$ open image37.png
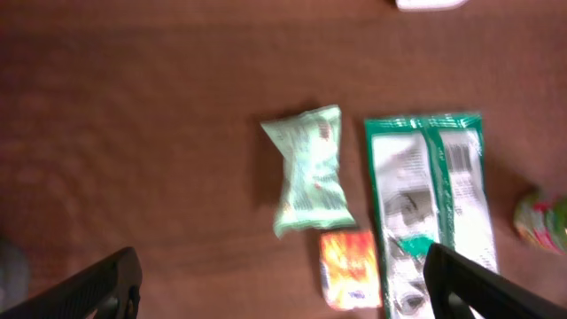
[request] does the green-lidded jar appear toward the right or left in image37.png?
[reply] right
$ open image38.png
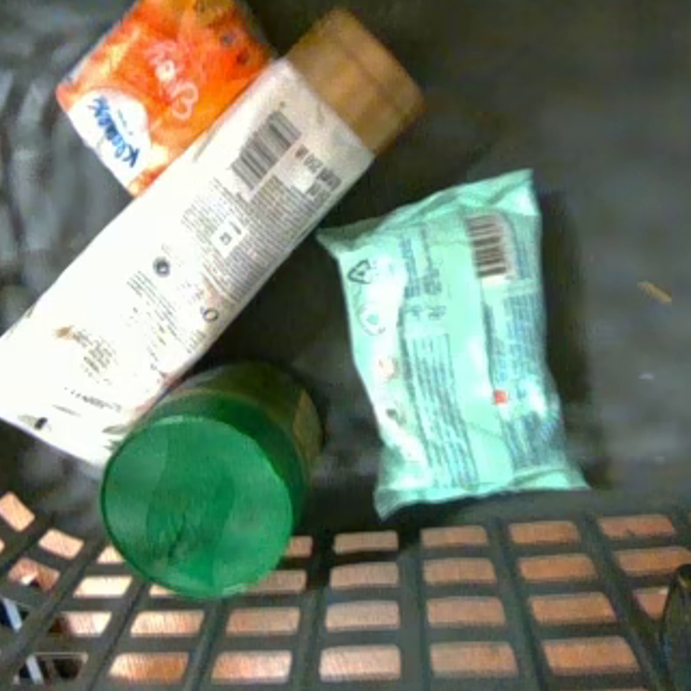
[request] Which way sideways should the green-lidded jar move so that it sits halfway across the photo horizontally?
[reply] right
